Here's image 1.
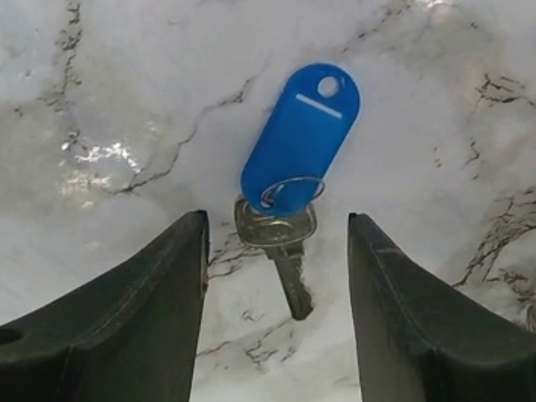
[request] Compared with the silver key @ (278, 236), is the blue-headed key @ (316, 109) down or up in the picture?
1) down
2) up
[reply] 2
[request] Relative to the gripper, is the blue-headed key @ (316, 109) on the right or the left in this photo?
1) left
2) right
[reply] 2
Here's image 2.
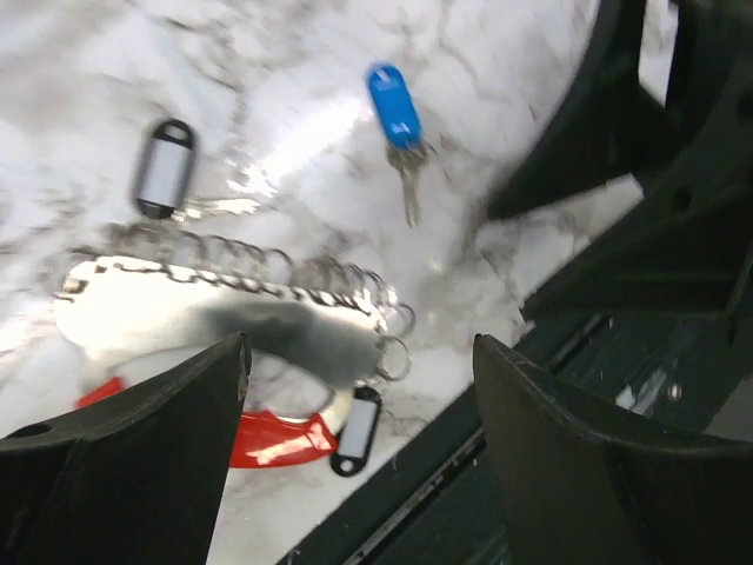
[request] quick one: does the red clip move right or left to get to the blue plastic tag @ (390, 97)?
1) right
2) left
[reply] 1
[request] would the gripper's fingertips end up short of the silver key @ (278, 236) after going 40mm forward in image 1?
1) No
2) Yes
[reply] 1
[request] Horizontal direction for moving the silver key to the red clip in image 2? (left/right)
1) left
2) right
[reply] 1
